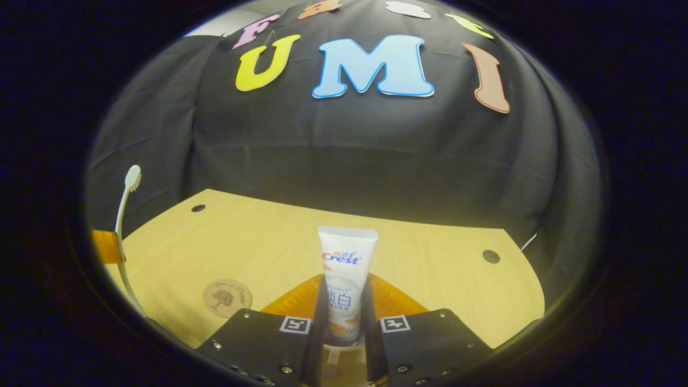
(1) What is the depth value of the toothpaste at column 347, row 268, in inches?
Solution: 4.5 in
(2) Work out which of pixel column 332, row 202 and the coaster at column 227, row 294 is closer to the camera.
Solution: the coaster at column 227, row 294
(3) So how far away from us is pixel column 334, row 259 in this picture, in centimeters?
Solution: 11.5 cm
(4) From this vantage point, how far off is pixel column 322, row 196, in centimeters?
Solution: 53.4 cm
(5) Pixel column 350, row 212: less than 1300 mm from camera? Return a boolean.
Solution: true
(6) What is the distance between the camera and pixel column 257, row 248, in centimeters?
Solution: 29.8 cm
